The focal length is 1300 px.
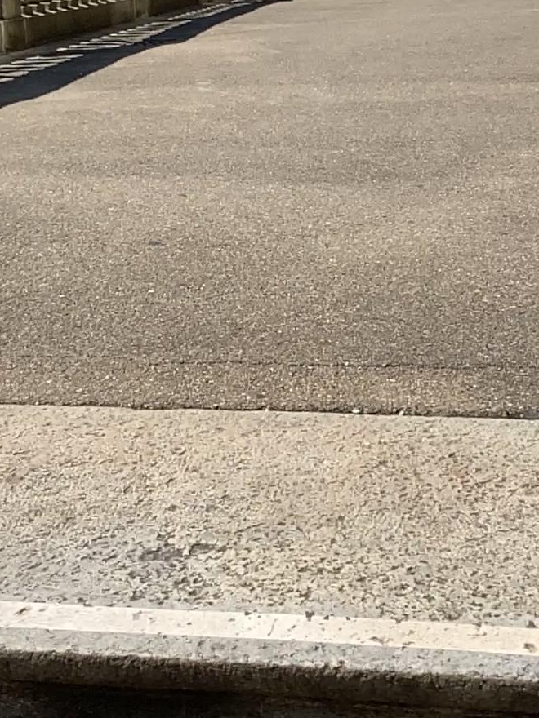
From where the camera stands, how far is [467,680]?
1288 millimetres

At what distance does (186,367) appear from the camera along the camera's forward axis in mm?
2035

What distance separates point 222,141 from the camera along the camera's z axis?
4.27m

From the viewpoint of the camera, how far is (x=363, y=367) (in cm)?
202

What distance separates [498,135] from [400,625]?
3004mm

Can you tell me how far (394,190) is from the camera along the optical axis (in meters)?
3.40

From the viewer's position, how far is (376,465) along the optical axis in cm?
171

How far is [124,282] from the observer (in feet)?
8.43

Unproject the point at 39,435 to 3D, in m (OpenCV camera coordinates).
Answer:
(-0.32, 0.10, 1.83)

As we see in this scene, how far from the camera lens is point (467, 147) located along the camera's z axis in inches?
156

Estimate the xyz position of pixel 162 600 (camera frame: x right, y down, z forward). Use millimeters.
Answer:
(-112, 250, 1396)

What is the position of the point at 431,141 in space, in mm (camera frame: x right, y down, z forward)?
(513, -688, 4075)

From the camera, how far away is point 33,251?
284 cm
